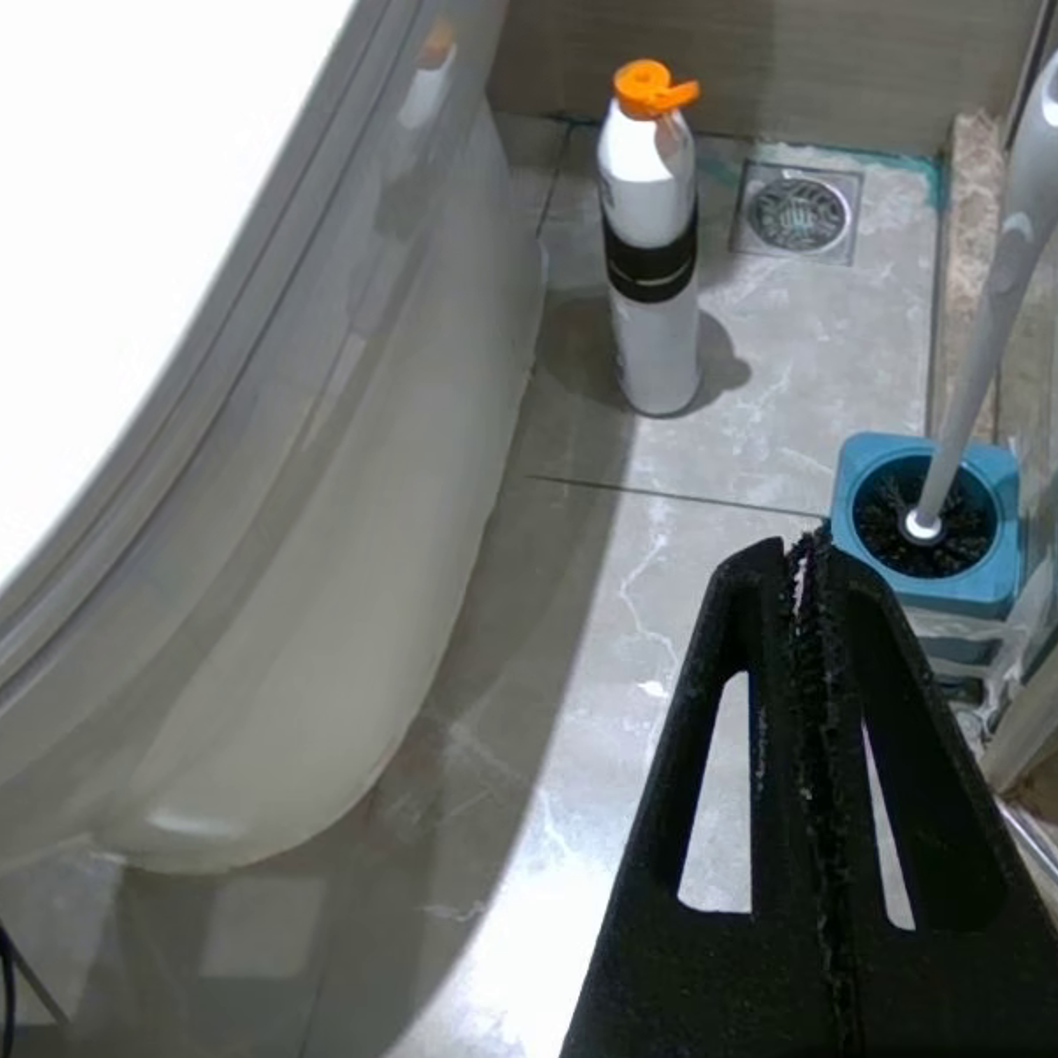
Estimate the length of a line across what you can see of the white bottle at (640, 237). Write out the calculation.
True size ≈ 5.5 cm
Edges: (605, 238), (697, 237)
Size in pixels = sqrt((697 - 605)^2 + (238 - 237)^2) = 92 px
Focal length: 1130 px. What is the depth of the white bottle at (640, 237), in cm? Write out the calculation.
Distance = focal length * true size / size in pixels = 1130 * 5.5 / 92 = 67.6 cm
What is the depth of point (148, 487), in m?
0.345
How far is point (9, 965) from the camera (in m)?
0.685
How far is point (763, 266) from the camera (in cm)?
88.2
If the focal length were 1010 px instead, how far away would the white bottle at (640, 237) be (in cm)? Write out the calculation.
Distance = focal length * true size / size in pixels = 1010 * 5.5 / 92 = 60.4 cm
